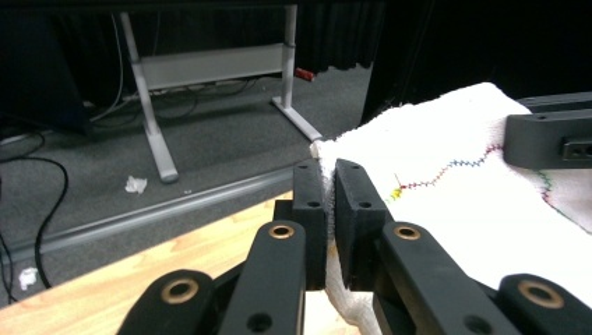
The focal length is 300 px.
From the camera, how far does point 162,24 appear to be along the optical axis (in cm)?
147.3

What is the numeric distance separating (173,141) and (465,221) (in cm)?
152.2

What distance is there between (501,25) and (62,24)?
1800mm

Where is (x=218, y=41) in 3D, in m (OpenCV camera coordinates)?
(-0.434, -0.708, 1.687)

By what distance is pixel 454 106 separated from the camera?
0.457 ft

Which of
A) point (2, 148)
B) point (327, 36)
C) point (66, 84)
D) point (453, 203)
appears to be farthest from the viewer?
point (327, 36)

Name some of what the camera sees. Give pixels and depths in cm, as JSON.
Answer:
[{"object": "towel", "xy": [447, 203], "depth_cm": 12.8}]

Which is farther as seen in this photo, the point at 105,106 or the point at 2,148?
the point at 105,106

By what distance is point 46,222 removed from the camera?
106.8 cm

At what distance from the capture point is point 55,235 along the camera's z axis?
1.02 meters

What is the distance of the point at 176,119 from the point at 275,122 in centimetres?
53.4

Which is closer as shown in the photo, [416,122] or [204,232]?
[416,122]

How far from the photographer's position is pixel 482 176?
0.13 meters

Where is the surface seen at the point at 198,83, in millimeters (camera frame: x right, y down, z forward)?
(-481, -419, 1494)

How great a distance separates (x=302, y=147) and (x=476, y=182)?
1414mm

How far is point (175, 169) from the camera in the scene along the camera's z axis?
1.28m

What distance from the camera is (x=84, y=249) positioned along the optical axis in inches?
38.92

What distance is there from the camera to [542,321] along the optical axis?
1.87 inches
